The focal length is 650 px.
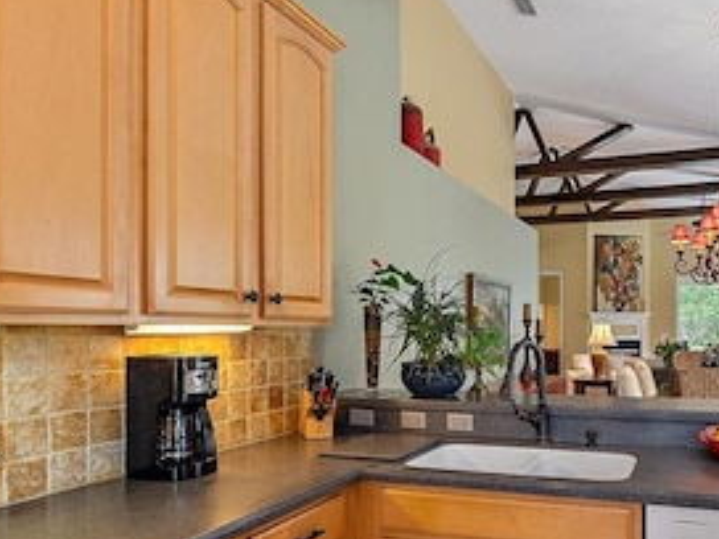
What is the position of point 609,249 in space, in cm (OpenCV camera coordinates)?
(426, -34, 1038)

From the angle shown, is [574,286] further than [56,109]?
Yes

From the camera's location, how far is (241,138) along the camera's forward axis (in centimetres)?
197

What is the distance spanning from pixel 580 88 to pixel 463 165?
1279mm

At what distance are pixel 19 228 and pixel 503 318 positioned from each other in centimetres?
422

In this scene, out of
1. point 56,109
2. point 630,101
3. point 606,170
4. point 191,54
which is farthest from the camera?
point 606,170

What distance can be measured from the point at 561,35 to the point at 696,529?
3.60 m

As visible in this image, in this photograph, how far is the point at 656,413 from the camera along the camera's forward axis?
2.06m

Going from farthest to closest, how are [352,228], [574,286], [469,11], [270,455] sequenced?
[574,286]
[469,11]
[352,228]
[270,455]

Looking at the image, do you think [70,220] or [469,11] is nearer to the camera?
[70,220]

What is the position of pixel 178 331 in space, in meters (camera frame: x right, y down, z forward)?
(-0.51, 0.20, 2.18)

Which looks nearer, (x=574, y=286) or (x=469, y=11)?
(x=469, y=11)

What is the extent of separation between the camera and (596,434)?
84.5 inches

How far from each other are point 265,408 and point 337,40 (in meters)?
1.31

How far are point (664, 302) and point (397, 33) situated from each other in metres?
8.40

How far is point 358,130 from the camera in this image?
310cm

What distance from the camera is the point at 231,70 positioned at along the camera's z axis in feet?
6.38

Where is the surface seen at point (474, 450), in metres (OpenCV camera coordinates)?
(0.43, 0.66, 2.31)

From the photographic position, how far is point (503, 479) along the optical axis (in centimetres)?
174

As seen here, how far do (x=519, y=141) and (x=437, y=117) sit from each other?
134 inches

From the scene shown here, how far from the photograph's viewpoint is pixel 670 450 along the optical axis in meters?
1.99

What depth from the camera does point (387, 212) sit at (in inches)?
132

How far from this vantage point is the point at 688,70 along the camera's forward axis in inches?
168
